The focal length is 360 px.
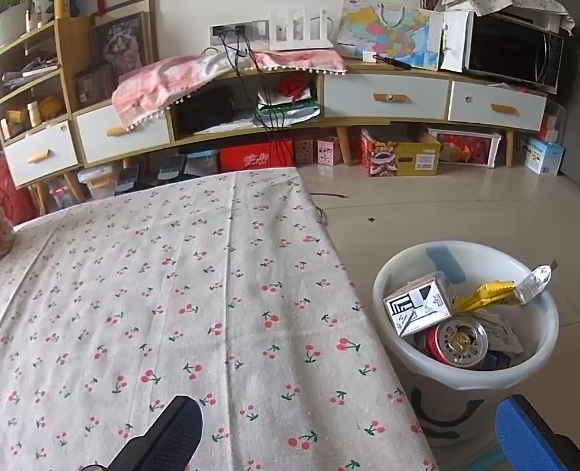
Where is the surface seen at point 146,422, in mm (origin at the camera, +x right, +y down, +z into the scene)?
(-106, 123, 210)

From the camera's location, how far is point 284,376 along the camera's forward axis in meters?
0.234

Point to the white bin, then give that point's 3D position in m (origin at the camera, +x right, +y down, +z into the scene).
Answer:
(544,348), at (0.215, 0.090, 0.234)

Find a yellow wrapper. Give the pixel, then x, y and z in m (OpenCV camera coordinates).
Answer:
(489,293), at (0.161, 0.043, 0.253)

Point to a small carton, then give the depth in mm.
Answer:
(417, 304), 265 mm

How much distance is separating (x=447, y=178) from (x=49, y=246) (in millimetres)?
1272

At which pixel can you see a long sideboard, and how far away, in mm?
(290, 117), 1185 mm

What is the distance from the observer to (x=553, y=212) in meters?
1.035

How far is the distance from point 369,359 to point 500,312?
0.220 m

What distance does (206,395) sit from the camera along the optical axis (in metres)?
0.225

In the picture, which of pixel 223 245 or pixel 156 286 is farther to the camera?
pixel 223 245

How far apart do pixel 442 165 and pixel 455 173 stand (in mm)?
84

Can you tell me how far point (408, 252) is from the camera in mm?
364

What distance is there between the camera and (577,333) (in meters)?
0.578

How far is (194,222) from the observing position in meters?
0.431

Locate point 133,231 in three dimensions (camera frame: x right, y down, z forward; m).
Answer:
(-0.205, -0.012, 0.434)

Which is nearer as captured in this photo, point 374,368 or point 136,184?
point 374,368

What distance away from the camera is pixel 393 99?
1193 mm

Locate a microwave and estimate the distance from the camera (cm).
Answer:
(515,51), 103.2 cm

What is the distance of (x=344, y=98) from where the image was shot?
1.189 metres

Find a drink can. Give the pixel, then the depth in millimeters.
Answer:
(460,342), 251 millimeters

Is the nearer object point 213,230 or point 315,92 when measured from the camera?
point 213,230

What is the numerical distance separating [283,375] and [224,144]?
1199mm
